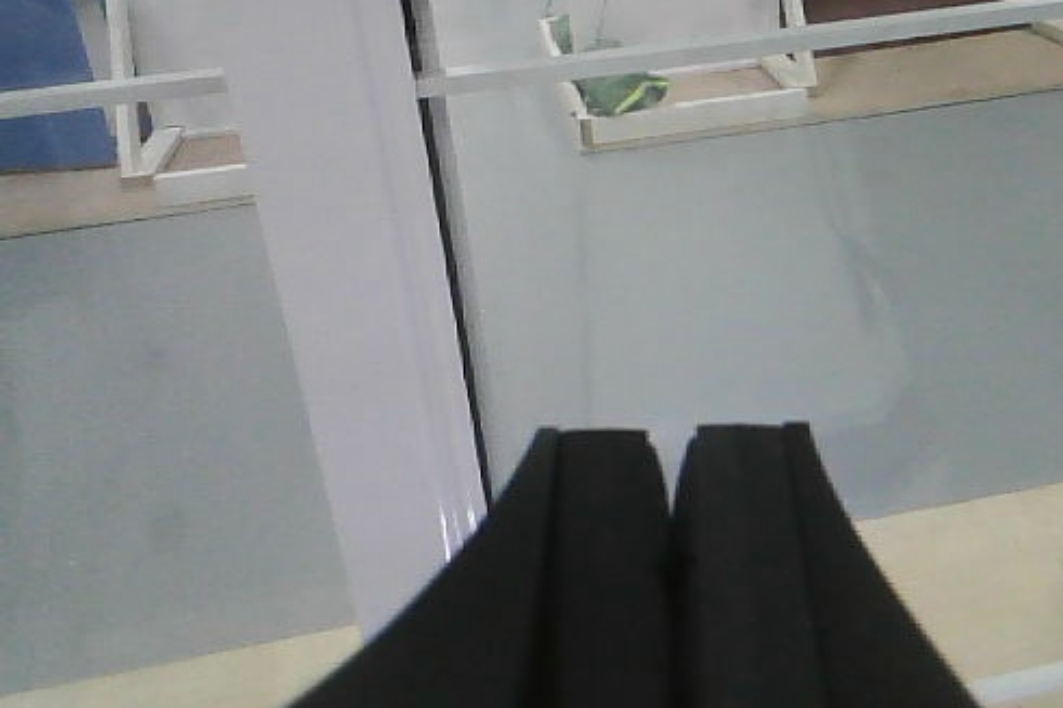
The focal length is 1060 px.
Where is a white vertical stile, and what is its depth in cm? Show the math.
Position in the image: (327, 189)
Edges: (256, 196), (425, 158)
Span in pixels = sqrt((425 - 256)^2 + (196 - 158)^2) = 173 px
Actual span: about 7.6 cm
Distance = focal length * actual span / span in pixels = 1060 * 7.6 / 173 = 46.6 cm
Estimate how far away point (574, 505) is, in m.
0.10
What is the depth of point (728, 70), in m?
0.51
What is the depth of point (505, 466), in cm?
58.7
